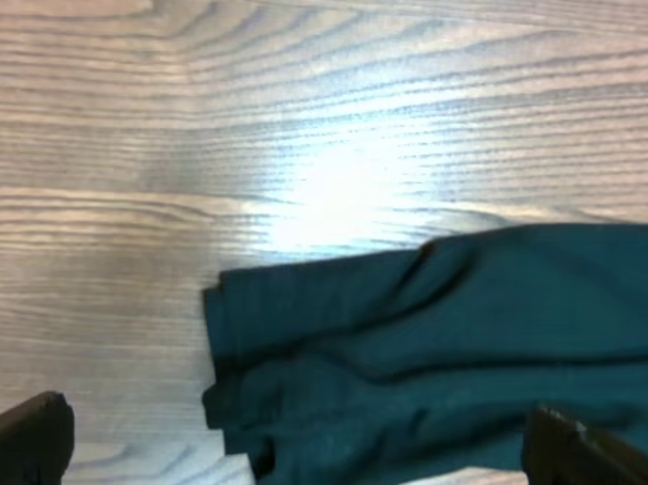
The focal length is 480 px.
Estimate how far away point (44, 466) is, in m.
0.09
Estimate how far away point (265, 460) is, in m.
0.31
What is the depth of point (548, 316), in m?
0.31
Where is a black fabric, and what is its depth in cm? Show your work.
Location: (392, 353)
Edge pixels: (477, 235), (498, 467)
Apparent size = √((498 - 477)² + (467 - 235)²) = 233 px
Actual size ≈ 15.4 cm
Depth = focal length · actual size / apparent size = 480 · 15.4 / 233 = 31.7 cm
